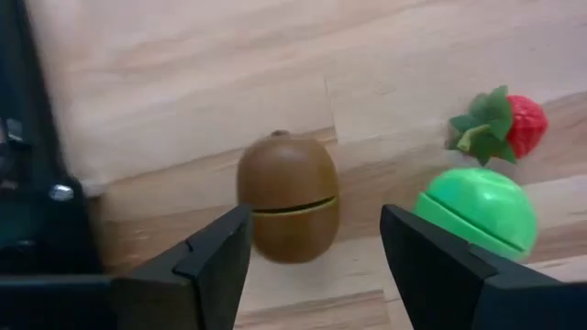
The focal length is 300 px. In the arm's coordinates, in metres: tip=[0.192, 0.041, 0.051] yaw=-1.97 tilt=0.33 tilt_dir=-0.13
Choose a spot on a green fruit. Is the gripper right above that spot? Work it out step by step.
Green fruit: pixel (477, 210)
Where the gripper would land: (323, 204)
Gap right in the image ≈ 0.065 m
Gap up in the image ≈ 0.000 m
Image right, in the arm's axes = (cos(yaw), sin(yaw)) = (cos(-1.97), sin(-1.97)) = (-0.389, -0.921)
Image up, in the arm's axes = (-sin(yaw), cos(yaw)) = (0.921, -0.389)
Move = gap right × image right + gap up × image up = 0.065 × (-0.389, -0.921) + 0.000 × (0.921, -0.389) = (-0.025, -0.060) m
New position = tip + move = (0.192, 0.041) + (-0.025, -0.060) = (0.167, -0.019) m
Distance to move = √((-0.025)² + (-0.060)²) = 0.065 m
Lined up (within 0.02 m)? 0.065 ≥ 0.02, so no
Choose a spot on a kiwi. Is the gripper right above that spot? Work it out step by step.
Kiwi: pixel (288, 196)
Where the gripper would land: (323, 204)
Gap right in the image ≈ -0.016 m
Gap up in the image ≈ 0.005 m
Image right, in the arm's axes = (cos(yaw), sin(yaw)) = (cos(-1.97), sin(-1.97)) = (-0.389, -0.921)
Image up, in the arm's axes = (-sin(yaw), cos(yaw)) = (0.921, -0.389)
Move = gap right × image right + gap up × image up = -0.016 × (-0.389, -0.921) + 0.005 × (0.921, -0.389) = (0.011, 0.013) m
New position = tip + move = (0.192, 0.041) + (0.011, 0.013) = (0.203, 0.054) m
Distance to move = √(0.011² + 0.013²) = 0.017 m
Lined up (within 0.02 m)? 0.017 < 0.02, so yes
